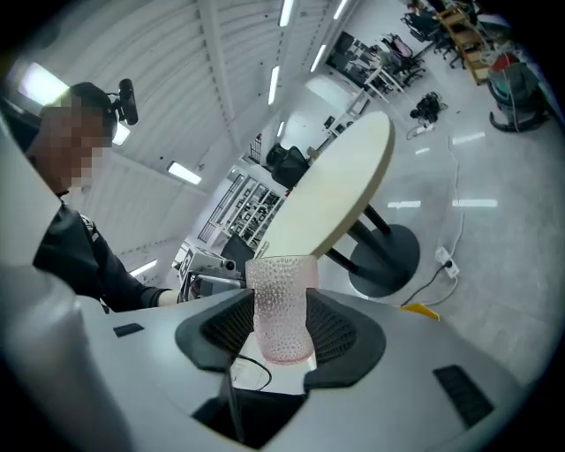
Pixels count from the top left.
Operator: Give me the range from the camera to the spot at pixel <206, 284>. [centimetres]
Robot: 14.8 cm
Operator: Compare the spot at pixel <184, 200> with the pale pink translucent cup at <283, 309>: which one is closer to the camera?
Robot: The pale pink translucent cup at <283, 309>
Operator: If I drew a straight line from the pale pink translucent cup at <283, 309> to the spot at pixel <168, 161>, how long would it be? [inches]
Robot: 123.0 in
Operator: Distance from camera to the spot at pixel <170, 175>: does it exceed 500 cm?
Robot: Nope
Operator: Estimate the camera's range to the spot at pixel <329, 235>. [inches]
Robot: 9.9 in
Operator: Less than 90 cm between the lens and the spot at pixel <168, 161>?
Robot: Nope
